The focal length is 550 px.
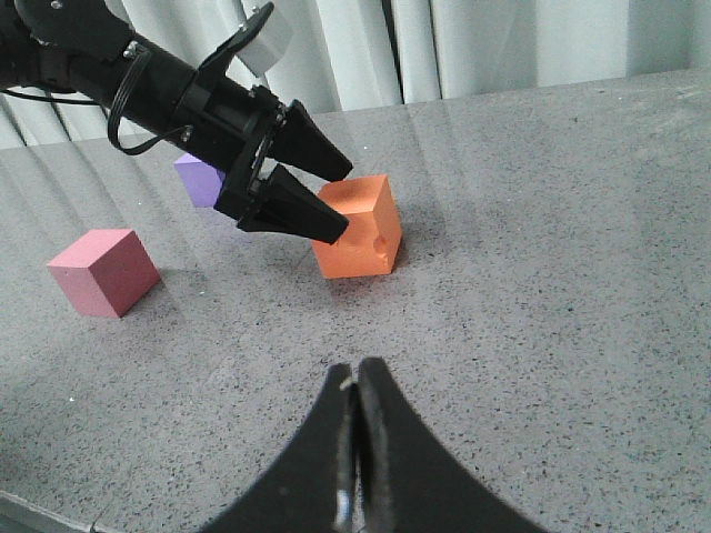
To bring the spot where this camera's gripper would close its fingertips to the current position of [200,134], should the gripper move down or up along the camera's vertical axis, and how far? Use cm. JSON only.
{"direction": "up", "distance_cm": 11.2}

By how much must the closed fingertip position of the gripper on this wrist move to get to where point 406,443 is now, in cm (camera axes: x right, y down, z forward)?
(0.5, -0.4, -3.7)

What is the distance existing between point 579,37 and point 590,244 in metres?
0.358

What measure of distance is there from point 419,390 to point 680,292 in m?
0.174

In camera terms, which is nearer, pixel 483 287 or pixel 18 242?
pixel 483 287

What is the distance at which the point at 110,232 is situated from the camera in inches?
20.08

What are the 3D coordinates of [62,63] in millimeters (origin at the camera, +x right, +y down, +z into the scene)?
(-186, -122, 356)

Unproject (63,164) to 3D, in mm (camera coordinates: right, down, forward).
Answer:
(-501, -154, 960)

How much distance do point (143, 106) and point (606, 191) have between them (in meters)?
0.365

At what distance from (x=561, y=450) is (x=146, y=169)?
72.2 centimetres

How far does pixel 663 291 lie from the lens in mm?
349

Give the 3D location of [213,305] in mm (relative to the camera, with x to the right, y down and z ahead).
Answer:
(-119, 45, 471)

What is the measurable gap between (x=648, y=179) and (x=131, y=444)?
0.443m

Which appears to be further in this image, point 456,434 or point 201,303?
point 201,303

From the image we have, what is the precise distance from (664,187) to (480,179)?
6.15 inches

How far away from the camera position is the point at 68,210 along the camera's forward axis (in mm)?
763

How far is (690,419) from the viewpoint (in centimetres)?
27.4

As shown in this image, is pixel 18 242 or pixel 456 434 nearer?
pixel 456 434

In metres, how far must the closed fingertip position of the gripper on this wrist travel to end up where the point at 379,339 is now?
0.268

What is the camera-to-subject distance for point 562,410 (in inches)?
11.70

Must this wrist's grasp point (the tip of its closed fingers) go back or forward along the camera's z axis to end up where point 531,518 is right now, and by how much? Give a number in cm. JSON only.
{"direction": "forward", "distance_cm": 13.8}

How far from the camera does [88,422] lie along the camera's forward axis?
0.391 m

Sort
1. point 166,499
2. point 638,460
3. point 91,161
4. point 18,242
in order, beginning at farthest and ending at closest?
1. point 91,161
2. point 18,242
3. point 166,499
4. point 638,460

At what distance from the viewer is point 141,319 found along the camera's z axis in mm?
483

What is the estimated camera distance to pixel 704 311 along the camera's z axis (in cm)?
32.7

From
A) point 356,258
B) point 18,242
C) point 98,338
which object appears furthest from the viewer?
point 18,242

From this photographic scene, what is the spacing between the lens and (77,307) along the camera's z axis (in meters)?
0.512
